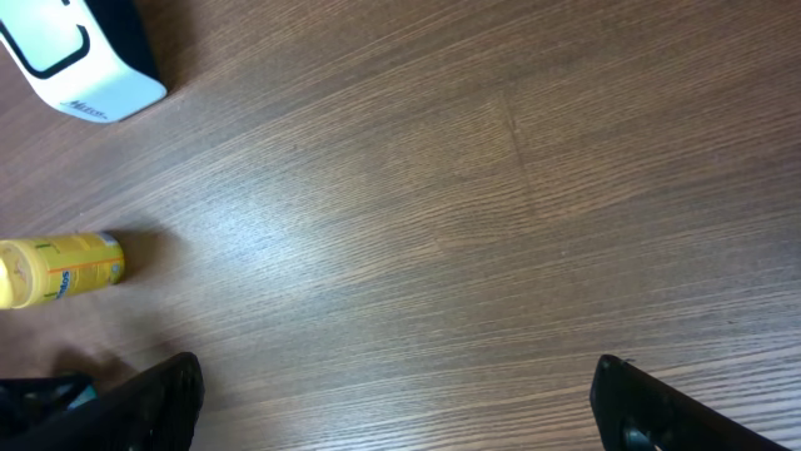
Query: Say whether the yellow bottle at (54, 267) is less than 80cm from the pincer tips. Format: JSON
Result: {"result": true}
